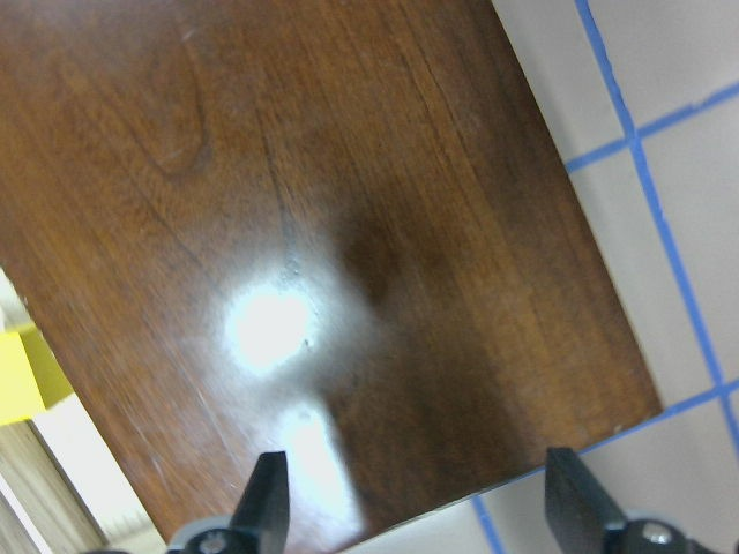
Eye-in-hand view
Judging by eye, the spot at (x=467, y=441) is 0.265 meters from the camera.
Seen from the camera, the spot at (x=300, y=517) lies at a depth of 0.273 meters.
In this image, the depth of the spot at (x=604, y=140) is roughly 0.447 meters.
The vector from the spot at (x=696, y=143) to the spot at (x=300, y=517) has a length of 0.425 meters.
Looking at the spot at (x=361, y=45) and the spot at (x=696, y=143), the camera sits closer to the spot at (x=361, y=45).
A straight line from the spot at (x=467, y=441) to the spot at (x=416, y=324) would be 0.065 meters long.
As the crow flies, the spot at (x=23, y=252) to the spot at (x=604, y=140) is 0.421 meters.
The image puts the spot at (x=416, y=324) at a depth of 0.256 meters.
